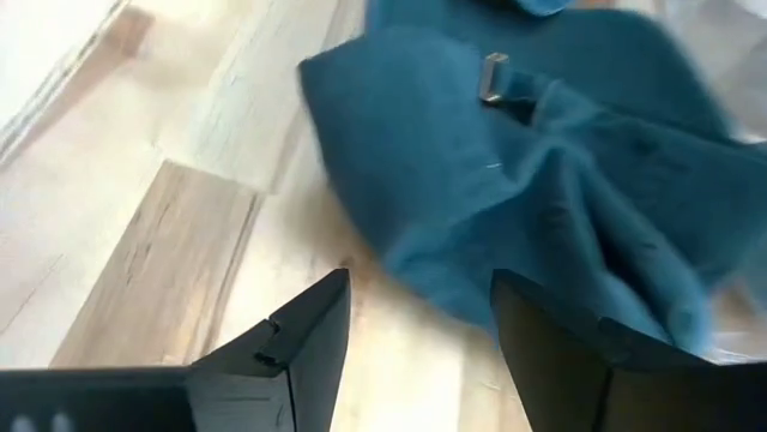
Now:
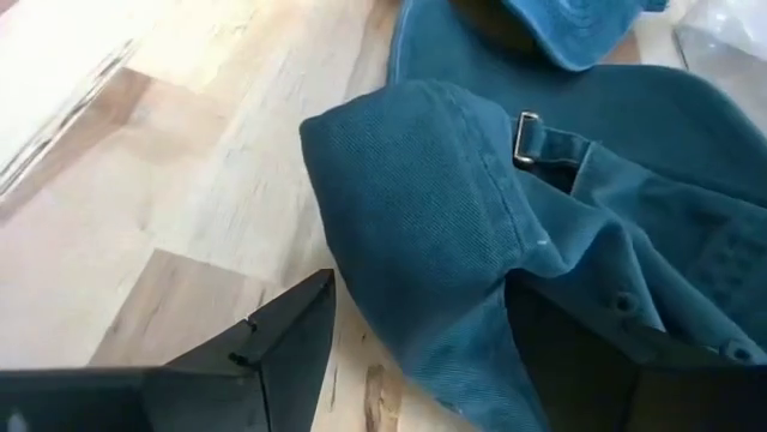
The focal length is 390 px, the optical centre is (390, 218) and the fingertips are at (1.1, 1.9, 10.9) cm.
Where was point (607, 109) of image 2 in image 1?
[570, 51]
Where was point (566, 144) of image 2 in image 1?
[528, 84]
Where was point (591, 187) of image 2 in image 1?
[547, 120]
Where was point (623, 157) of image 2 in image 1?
[578, 94]
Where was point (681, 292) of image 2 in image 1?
[612, 207]
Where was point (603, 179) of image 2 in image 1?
[558, 113]
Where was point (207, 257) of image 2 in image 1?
[210, 167]
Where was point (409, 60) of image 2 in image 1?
[388, 6]
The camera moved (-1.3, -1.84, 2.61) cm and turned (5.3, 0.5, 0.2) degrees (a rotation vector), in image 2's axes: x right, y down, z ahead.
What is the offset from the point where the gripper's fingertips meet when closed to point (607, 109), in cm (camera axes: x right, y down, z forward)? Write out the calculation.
In image 1: (570, 51)
Lens distortion: small
Without the rotation = (570, 51) rotated by (-5.3, -0.5, -0.2) degrees = (559, 92)
Shift in x = 559 - 607 = -48 px
Pixels from centre = 559 - 390 = 169 px
Depth = (focal length * move right - pixels from centre * move ahead) / shift = (390 * (-1.3) - 169 * 2.61) / (-48) = (-507 - 441.09) / (-48) = -948.09 / (-48) = 19.8 cm
Right of the camera = (x - centre x) * depth / focal length = (607 - 390) * 19.8 / 390 = 11.0 cm
Down from the camera = (y - centre y) * depth / focal length = (109 - 218) * 19.8 / 390 = -5.5 cm
From the fingertips = (right, down, depth) - fingertips = (11.0, -5.5, 19.8) - (1.1, 1.9, 10.9) = (9.9, -7.4, 8.9) cm
Is that point where the fingertips would close? no
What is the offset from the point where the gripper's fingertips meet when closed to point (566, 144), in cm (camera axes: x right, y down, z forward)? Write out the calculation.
In image 1: (528, 84)
Lens distortion: small
Without the rotation = (528, 84) rotated by (-5.3, -0.5, -0.2) degrees = (520, 123)
Shift in x = 520 - 566 = -46 px
Pixels from centre = 520 - 390 = 130 px
Depth = (focal length * move right - pixels from centre * move ahead) / shift = (390 * (-1.3) - 130 * 2.61) / (-46) = (-507 - 339.3) / (-46) = -846.3 / (-46) = 18.4 cm
Right of the camera = (x - centre x) * depth / focal length = (566 - 390) * 18.4 / 390 = 8.3 cm
Down from the camera = (y - centre y) * depth / focal length = (144 - 218) * 18.4 / 390 = -3.5 cm
From the fingertips = (right, down, depth) - fingertips = (8.3, -3.5, 18.4) - (1.1, 1.9, 10.9) = (7.2, -5.4, 7.5) cm
Is that point where the fingertips would close? no
